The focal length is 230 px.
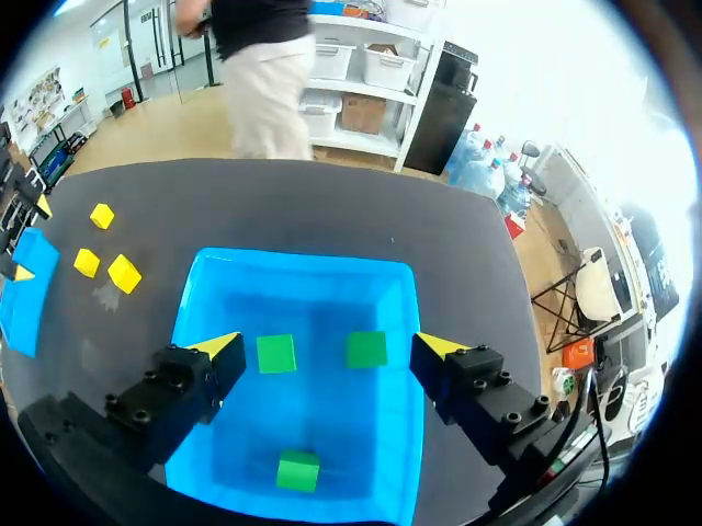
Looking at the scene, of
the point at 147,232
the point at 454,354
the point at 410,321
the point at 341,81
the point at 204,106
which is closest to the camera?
the point at 454,354

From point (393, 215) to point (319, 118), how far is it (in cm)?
118.6

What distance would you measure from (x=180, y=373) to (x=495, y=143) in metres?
1.874

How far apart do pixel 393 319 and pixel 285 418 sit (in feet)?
0.420

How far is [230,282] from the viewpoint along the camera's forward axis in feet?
0.621

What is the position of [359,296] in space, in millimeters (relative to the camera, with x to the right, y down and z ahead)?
(20, 36, 205)

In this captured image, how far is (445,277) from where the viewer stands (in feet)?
0.837

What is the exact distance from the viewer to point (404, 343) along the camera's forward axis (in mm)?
154

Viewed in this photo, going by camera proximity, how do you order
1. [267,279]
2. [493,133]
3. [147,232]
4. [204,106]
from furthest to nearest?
[204,106] → [493,133] → [147,232] → [267,279]

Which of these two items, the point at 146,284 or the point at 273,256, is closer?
the point at 273,256

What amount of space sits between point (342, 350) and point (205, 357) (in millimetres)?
143

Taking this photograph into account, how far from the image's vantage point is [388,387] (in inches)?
6.44

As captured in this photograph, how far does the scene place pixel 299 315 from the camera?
210 millimetres

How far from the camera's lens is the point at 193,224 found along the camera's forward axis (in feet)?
0.842

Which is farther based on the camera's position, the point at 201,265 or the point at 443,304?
the point at 443,304

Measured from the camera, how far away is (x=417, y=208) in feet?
1.009

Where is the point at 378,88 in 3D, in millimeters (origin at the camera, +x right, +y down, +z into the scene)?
(224, -900, 993)

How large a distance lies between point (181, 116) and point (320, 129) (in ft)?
5.823

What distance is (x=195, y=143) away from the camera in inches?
58.12

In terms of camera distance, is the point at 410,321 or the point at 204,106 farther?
the point at 204,106

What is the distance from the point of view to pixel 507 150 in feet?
3.976

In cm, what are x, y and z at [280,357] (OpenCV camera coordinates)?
(-4.3, 7.7, 16.0)

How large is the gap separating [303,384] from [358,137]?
1.477m
